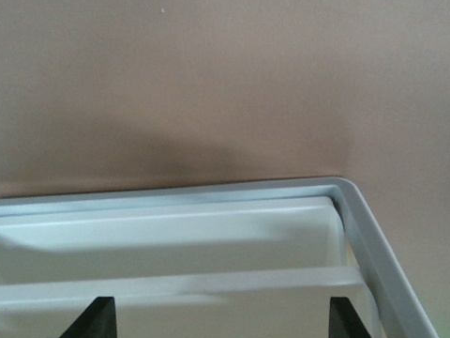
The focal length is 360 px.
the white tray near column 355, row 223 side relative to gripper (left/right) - Right.
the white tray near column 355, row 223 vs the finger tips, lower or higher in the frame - Higher.
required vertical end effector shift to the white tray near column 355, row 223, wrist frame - 3.4 centimetres up.
